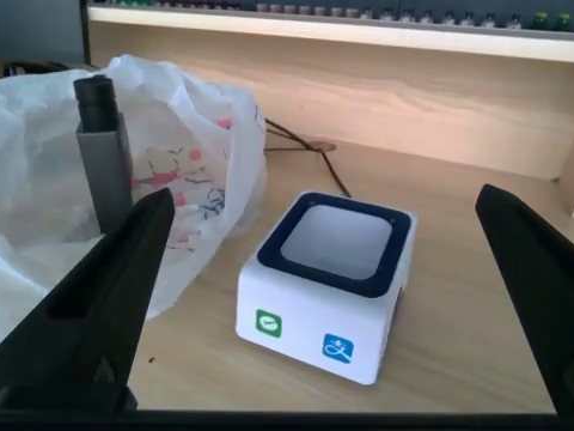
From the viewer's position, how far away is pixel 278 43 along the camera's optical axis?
1.953ft

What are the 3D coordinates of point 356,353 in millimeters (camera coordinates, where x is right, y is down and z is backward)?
(42, 83, -233)

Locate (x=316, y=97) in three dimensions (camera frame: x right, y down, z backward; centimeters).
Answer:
(4.6, -18.5, -61.2)

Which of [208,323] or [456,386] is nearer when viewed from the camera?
[456,386]

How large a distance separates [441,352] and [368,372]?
7.3cm

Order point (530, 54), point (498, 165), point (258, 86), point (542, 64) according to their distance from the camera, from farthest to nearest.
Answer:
point (258, 86) > point (498, 165) > point (542, 64) > point (530, 54)

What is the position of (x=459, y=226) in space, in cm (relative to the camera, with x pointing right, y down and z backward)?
(18.7, 1.2, -41.8)

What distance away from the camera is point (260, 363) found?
264 millimetres

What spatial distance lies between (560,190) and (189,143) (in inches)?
18.50

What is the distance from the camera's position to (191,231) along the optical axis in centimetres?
35.1

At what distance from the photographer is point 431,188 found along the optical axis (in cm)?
49.2

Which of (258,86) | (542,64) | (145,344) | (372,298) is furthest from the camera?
(258,86)

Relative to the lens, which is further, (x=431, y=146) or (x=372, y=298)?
(x=431, y=146)

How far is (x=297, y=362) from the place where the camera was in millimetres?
265

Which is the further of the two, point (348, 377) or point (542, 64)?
point (542, 64)

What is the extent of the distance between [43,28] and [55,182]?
0.38 meters

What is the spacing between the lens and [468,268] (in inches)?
13.98

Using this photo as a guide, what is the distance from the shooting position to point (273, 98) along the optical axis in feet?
2.12

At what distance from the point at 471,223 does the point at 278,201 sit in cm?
21.9

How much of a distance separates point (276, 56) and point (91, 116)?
34.0 cm

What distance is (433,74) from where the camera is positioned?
0.52m

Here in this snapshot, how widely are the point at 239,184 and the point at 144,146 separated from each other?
0.18 m

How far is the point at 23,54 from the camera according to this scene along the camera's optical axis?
2.075ft
